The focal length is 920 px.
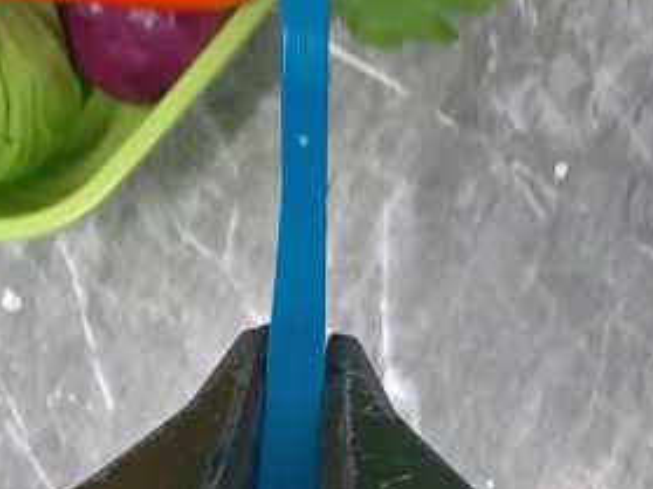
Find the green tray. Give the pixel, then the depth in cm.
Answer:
[40, 207], 37.9 cm

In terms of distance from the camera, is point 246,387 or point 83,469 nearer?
point 246,387

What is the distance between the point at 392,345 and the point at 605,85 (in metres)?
0.150

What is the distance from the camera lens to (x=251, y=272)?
1.369 ft

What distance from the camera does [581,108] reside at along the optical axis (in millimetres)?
407

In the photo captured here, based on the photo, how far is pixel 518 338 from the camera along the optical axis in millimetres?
406

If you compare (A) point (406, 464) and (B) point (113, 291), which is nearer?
(A) point (406, 464)

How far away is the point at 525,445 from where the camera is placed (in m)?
0.404

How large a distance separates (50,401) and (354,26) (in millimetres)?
226

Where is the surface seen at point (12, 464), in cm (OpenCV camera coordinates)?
(-14.4, 10.1, 42.4)

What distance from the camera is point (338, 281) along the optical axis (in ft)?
1.357

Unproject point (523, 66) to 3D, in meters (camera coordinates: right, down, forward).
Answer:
(0.088, -0.080, 0.410)

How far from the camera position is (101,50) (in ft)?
1.196

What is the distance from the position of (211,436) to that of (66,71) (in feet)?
0.999

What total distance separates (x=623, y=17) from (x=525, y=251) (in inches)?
4.47

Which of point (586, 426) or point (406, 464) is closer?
point (406, 464)

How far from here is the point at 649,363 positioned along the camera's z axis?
1.314ft

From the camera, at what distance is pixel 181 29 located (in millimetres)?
354
